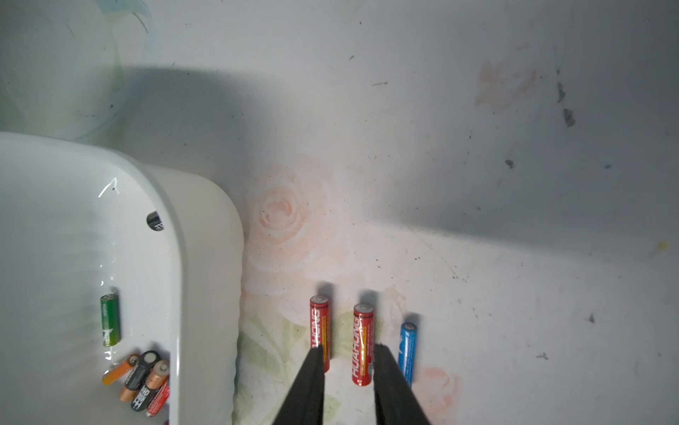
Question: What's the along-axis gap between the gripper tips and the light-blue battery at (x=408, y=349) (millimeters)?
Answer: 37

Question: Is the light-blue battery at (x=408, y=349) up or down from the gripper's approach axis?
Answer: down

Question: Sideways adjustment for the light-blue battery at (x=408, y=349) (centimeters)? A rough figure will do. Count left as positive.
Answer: -4

